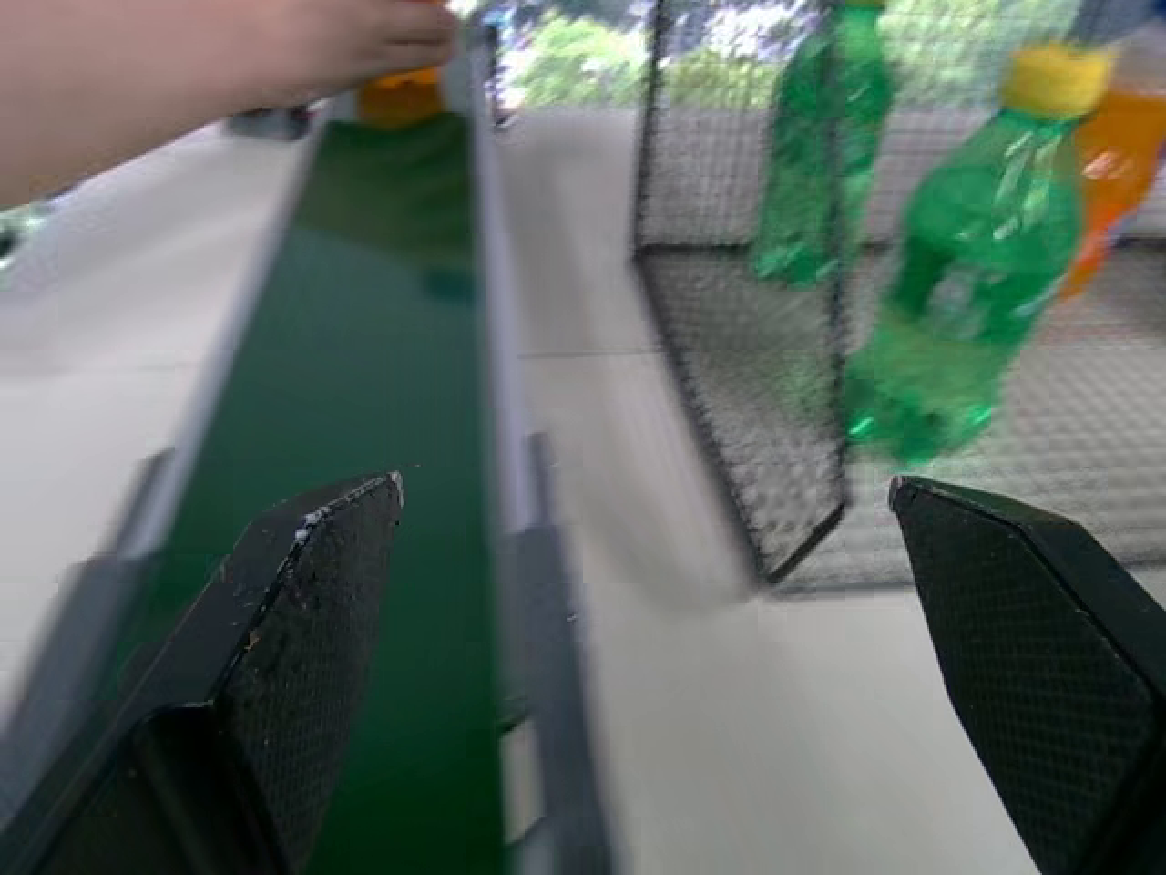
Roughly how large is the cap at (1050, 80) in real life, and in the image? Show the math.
Actual size ≈ 2.8 cm
Edge pixels: (1008, 75), (1104, 87)
Apparent size = √((1104 - 1008)² + (87 - 75)²) = 97 px
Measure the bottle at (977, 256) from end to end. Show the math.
Actual size ≈ 15.4 cm
Edge pixels: (885, 450), (1076, 52)
Apparent size = √((1076 - 885)² + (450 - 52)²) = 441 px
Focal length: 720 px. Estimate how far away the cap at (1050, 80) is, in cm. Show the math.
Distance from the camera = focal length × actual size / apparent size = 720 × 2.8 / 97 = 20.8 cm
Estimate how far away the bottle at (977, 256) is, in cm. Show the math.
Distance from the camera = focal length × actual size / apparent size = 720 × 15.4 / 441 = 25.1 cm
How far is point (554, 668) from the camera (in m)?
0.142
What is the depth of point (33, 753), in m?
0.130
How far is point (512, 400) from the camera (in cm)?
21.1
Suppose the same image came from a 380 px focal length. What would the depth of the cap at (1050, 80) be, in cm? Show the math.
Distance from the camera = focal length × actual size / apparent size = 380 × 2.8 / 97 = 11.0 cm
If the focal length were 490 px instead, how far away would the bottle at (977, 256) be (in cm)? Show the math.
Distance from the camera = focal length × actual size / apparent size = 490 × 15.4 / 441 = 17.1 cm
